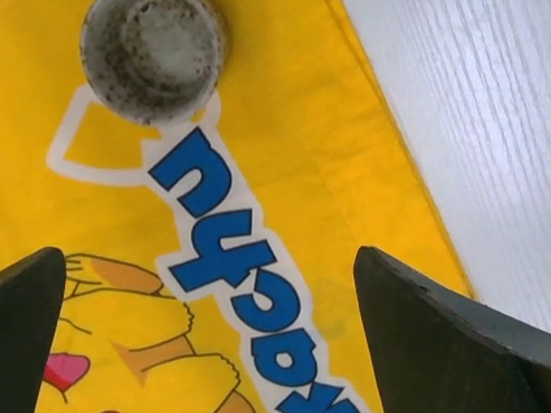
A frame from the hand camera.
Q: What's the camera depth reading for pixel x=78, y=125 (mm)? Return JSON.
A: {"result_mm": 295}
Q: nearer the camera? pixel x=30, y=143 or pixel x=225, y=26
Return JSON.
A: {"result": "pixel x=225, y=26"}
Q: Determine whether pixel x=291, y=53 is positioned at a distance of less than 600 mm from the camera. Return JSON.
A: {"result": true}
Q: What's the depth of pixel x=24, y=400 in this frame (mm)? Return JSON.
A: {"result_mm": 113}
